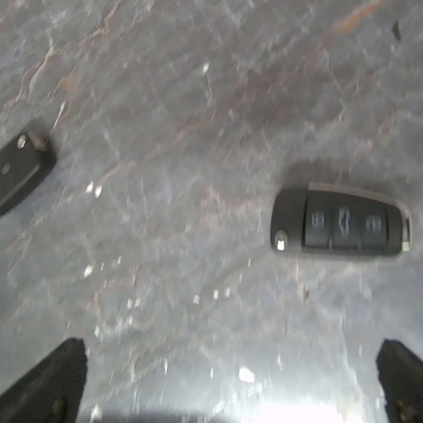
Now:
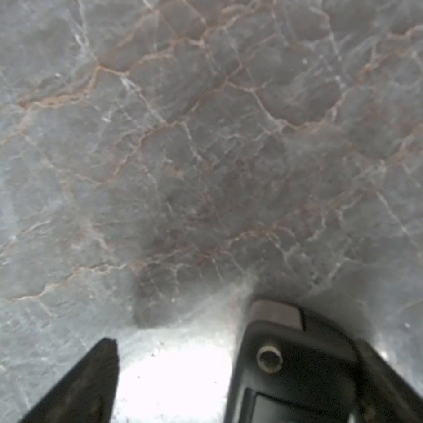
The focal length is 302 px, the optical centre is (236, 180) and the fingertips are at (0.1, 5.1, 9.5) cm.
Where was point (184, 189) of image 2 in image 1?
[263, 164]
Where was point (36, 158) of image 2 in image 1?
[183, 157]
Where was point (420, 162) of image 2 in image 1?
[390, 138]
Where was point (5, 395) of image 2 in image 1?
[158, 300]
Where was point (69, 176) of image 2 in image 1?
[200, 164]
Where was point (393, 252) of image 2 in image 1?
[382, 189]
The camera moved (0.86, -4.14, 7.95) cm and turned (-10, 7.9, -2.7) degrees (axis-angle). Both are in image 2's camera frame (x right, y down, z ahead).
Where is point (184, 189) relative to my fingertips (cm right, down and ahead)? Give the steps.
In image 1: (263, 164)
Lens distortion: small
Corrected for the turn = (263, 164) rotated by (10, -7.9, 2.7) degrees = (223, 111)
Shift in y = 111 − 189 = -78 px
Pixels from centre = 111 − 180 = -69 px
Depth = (focal length × move down − pixels from centre × move ahead) / shift = (302 × (-4.14) − (-69) × 7.95) / (-78) = (-1250.28 − (-548.55)) / (-78) = -701.73 / (-78) = 9.0 cm
Right of the camera = (x − centre x) × depth / focal length = (184 − 236) × 9.0 / 302 = -1.5 cm
Down from the camera = (y − centre y) × depth / focal length = (189 − 180) × 9.0 / 302 = 0.3 cm
Offset = (right, down, depth) − fingertips = (-1.5, 0.3, 9.0) − (0.1, 5.1, 9.5) = (-1.6, -4.8, -0.5) cm
Would the fingertips close on that exact spot? no
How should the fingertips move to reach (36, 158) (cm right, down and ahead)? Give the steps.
In image 1: (183, 157)
Lens distortion: small
Corrected for the turn = (183, 157) rotated by (10, -7.9, 2.7) degrees = (139, 97)
Shift in x = 139 − 36 = 103 px
Pixels from centre = 139 − 236 = -97 px
Depth = (focal length × move right − pixels from centre × move ahead) / shift = (302 × 0.86 − (-97) × 7.95) / 103 = (259.72 − (-771.15)) / 103 = 1030.87 / 103 = 10.0 cm
Right of the camera = (x − centre x) × depth / focal length = (36 − 236) × 10.0 / 302 = -6.6 cm
Down from the camera = (y − centre y) × depth / focal length = (158 − 180) × 10.0 / 302 = -0.7 cm
Offset = (right, down, depth) − fingertips = (-6.6, -0.7, 10.0) − (0.1, 5.1, 9.5) = (-6.7, -5.8, 0.5) cm
Would the fingertips close on that exact spot? no
